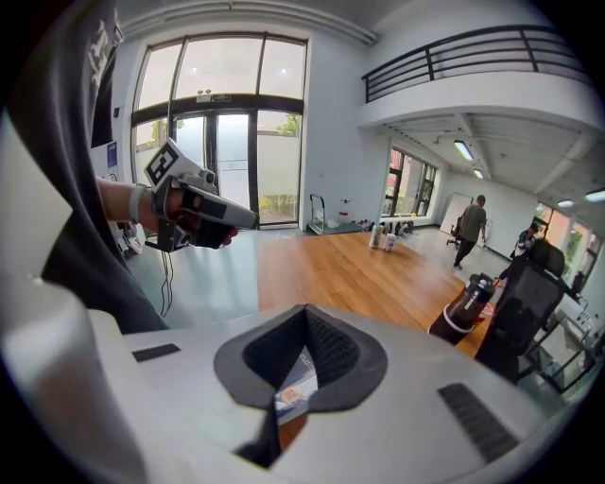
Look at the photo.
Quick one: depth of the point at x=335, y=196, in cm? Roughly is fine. Roughly 302 cm
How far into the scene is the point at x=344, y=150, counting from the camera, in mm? Roughly 2689 mm
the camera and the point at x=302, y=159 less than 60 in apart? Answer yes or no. No
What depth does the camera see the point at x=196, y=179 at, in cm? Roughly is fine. Roughly 18 cm
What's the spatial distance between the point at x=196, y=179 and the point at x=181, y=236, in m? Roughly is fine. Roughly 0.09 m
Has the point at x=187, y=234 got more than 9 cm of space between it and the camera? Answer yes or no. Yes
